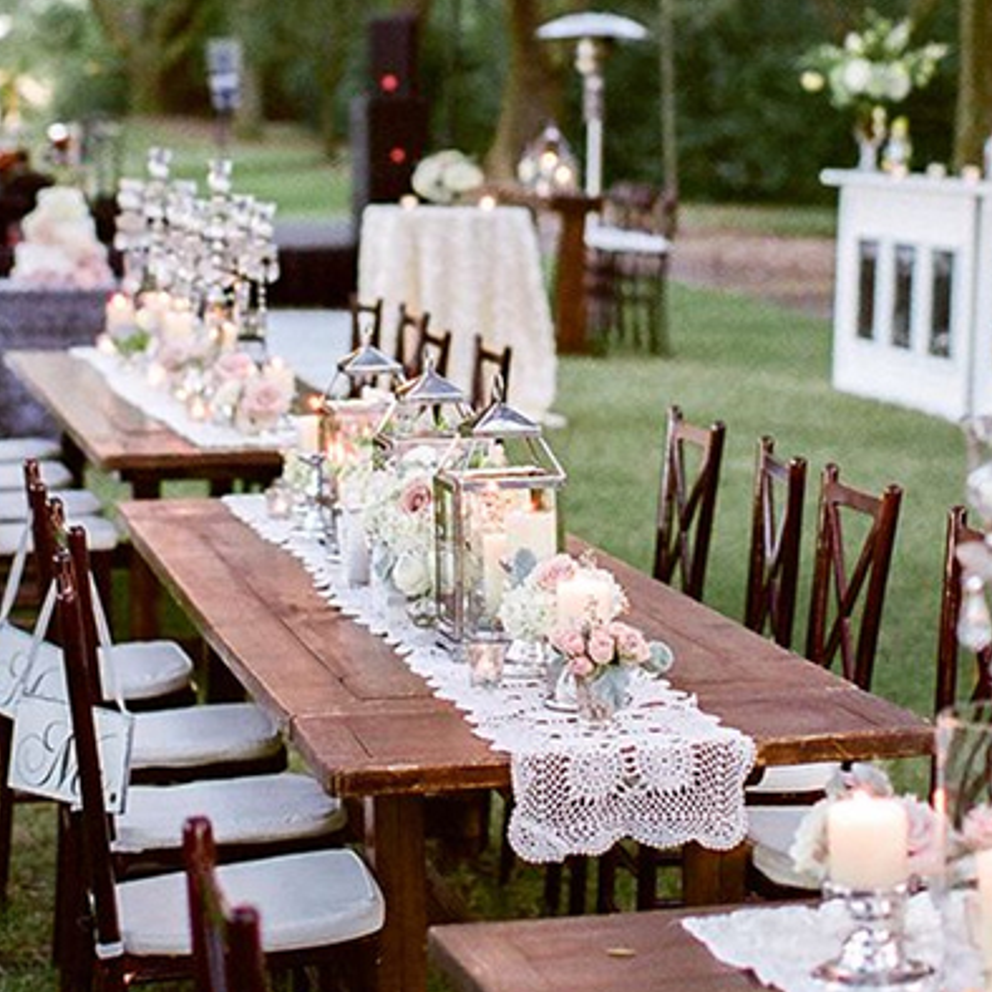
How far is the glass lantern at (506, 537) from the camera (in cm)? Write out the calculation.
Edge pixels: (495, 403), (495, 640)
Real size ~ 37.5 cm
Size in pixels = 640 - 403 = 237 px
Focal length ~ 2590 px
Distance = focal length * real size / size in pixels = 2590 * 37.5 / 237 = 409.8 cm
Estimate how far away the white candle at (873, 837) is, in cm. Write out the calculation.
Edge pixels: (866, 792), (866, 894)
Real size ~ 10.4 cm
Size in pixels = 894 - 792 = 102 px
Distance = focal length * real size / size in pixels = 2590 * 10.4 / 102 = 264.1 cm
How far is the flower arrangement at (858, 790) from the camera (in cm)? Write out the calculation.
Edge pixels: (794, 834), (939, 834)
Real size ~ 15.0 cm
Size in pixels = 939 - 794 = 145 px
Distance = focal length * real size / size in pixels = 2590 * 15.0 / 145 = 267.9 cm
